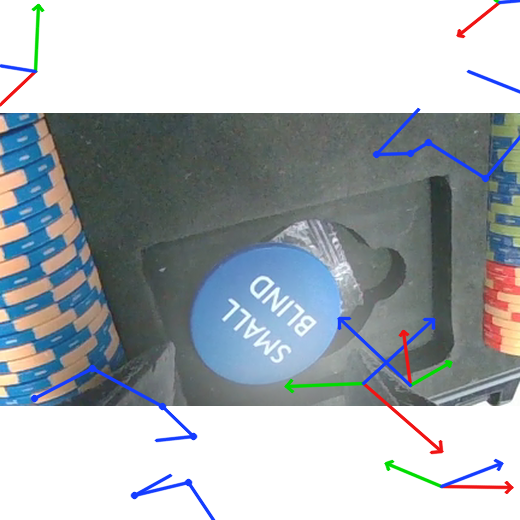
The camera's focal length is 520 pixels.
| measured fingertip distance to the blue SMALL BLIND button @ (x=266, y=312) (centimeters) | 1.7 |
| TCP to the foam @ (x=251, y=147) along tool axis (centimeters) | 3.1 |
